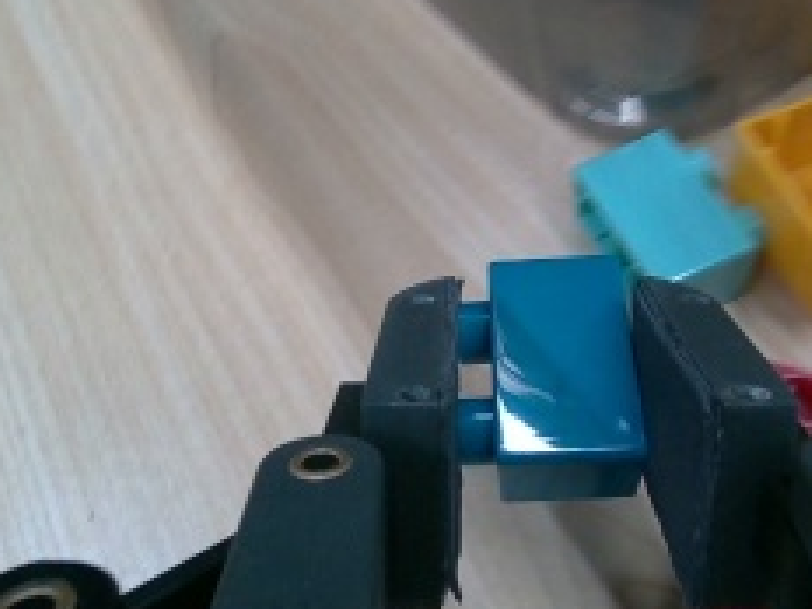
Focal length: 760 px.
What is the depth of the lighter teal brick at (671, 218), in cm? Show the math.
True size ≈ 3.5 cm
Endpoints: (606, 153), (742, 289)
Apparent size = sqrt((742 - 606)^2 + (289 - 153)^2) = 192 px
Distance from the camera = focal length * true size / apparent size = 760 * 3.5 / 192 = 13.9 cm
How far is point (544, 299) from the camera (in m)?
0.101
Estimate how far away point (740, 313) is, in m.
0.137
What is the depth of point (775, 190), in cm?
12.5
